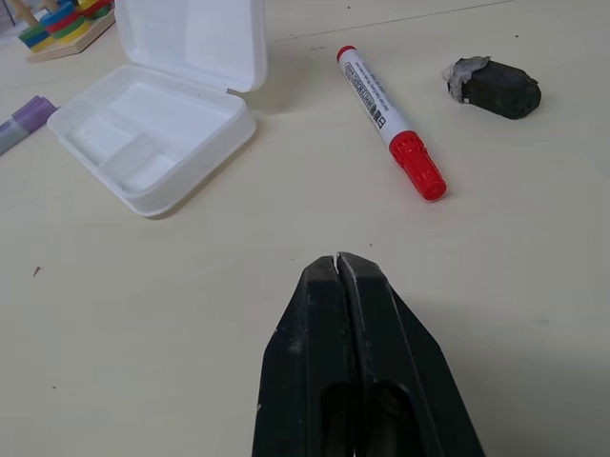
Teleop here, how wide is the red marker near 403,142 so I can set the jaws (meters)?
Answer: The red marker near 403,142: about 0.012 m.
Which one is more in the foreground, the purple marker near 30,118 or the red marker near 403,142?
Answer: Should be the red marker.
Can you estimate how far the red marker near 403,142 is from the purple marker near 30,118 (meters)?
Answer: It's about 0.333 m.
